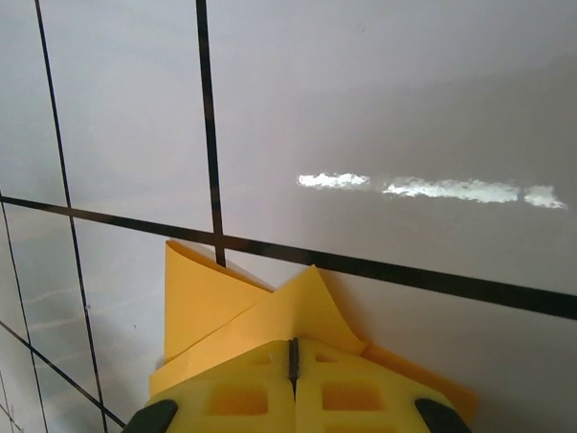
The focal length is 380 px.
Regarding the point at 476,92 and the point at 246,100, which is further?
the point at 246,100

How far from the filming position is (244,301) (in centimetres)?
10.3

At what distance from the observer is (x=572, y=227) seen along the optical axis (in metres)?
0.06

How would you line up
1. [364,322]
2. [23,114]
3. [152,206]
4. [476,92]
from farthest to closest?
[23,114] > [152,206] > [364,322] > [476,92]

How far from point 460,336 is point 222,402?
1.80 inches

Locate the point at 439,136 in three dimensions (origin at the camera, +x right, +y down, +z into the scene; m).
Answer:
(0.026, -0.014, 0.065)

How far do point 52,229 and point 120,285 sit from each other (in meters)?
0.07

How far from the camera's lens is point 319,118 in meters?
0.08

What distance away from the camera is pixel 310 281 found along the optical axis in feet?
0.29

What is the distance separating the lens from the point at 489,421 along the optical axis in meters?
0.07

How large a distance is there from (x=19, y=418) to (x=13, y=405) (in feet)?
0.04

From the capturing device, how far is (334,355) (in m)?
0.08

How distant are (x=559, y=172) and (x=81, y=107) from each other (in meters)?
0.15

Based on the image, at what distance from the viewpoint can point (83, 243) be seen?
0.16 metres

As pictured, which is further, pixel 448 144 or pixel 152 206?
pixel 152 206

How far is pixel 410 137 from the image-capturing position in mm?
68

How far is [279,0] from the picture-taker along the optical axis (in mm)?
80

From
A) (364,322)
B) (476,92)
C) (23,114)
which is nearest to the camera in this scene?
(476,92)

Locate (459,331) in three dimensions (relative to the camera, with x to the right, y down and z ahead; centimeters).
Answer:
(3.1, 2.1, 6.9)

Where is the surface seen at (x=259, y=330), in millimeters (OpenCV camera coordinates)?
(-8, 31, 100)

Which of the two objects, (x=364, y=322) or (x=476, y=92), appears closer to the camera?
(x=476, y=92)
